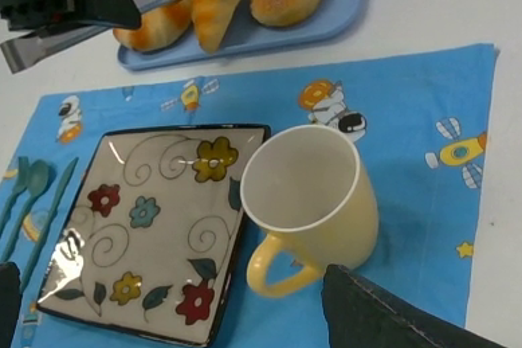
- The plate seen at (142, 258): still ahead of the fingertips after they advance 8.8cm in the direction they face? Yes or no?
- Yes
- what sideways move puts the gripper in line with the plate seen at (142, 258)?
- 3.9cm to the left
